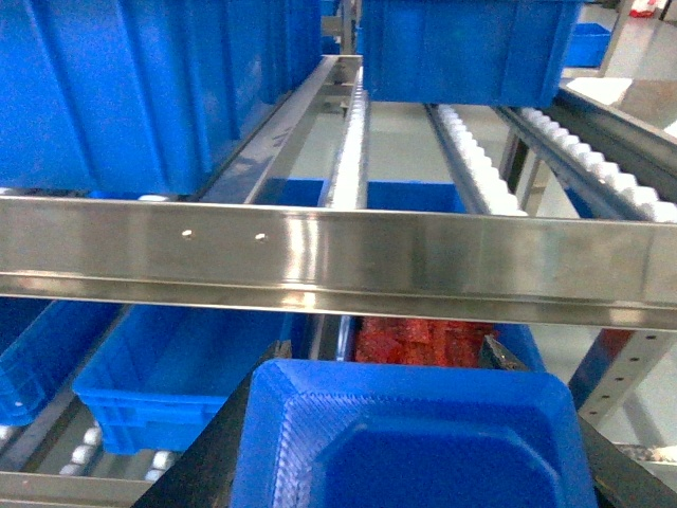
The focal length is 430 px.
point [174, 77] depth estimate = 323 millimeters
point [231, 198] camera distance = 344 millimeters
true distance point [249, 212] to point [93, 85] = 159 millimeters
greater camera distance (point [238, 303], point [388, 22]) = point [388, 22]
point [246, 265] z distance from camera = 343 millimeters
